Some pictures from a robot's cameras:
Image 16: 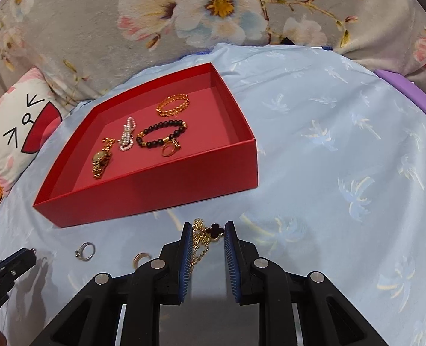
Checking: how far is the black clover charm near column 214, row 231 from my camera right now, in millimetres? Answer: roughly 129 mm
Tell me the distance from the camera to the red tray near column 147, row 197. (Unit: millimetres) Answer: roughly 142 mm
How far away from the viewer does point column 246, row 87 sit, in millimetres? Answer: roughly 276 mm
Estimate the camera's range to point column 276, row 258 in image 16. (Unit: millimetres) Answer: roughly 108 mm
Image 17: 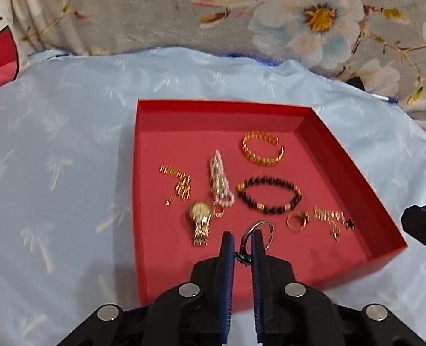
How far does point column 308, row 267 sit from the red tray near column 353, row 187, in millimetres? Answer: roughly 113 mm
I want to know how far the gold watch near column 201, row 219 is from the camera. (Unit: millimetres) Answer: roughly 232 mm
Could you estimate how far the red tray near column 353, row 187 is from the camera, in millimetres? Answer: roughly 278 mm
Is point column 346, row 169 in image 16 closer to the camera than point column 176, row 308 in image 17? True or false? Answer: false
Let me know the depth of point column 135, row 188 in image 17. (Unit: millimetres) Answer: roughly 222 mm
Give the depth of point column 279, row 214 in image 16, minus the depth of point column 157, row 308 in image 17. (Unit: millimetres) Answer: 61 mm
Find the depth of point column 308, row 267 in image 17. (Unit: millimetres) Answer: roughly 231 mm
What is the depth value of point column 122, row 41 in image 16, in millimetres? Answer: roughly 363 mm
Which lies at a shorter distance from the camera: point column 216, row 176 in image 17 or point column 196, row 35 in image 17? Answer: point column 216, row 176 in image 17
